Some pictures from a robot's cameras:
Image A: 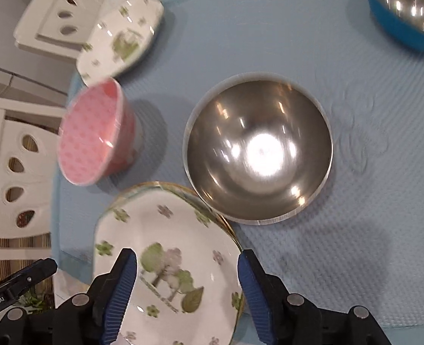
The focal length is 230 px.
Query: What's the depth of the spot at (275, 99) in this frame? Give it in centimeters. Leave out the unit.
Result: 20.5
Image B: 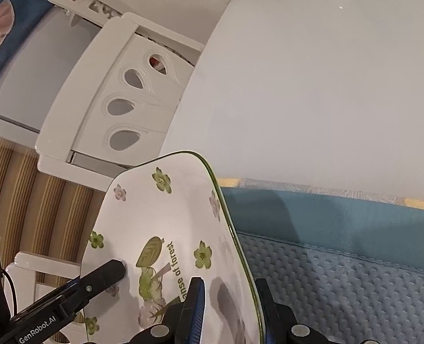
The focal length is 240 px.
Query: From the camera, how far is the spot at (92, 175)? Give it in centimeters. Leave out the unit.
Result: 34.1
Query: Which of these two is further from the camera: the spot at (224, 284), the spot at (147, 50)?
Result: spot at (147, 50)
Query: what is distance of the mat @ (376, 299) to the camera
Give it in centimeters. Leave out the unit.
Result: 10.4
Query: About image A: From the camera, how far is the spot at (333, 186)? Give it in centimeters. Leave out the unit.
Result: 21.9
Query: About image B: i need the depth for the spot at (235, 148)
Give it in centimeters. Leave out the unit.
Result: 24.6
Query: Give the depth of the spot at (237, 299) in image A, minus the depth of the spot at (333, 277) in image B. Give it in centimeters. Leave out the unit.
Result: 6.9
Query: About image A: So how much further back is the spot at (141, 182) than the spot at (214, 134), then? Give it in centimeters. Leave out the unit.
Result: 9.0
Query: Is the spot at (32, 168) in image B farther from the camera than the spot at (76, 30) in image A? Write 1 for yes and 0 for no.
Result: 1
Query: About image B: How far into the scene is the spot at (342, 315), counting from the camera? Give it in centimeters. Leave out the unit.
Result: 11.2
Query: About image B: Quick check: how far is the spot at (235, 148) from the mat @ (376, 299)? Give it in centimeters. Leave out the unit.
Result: 18.8
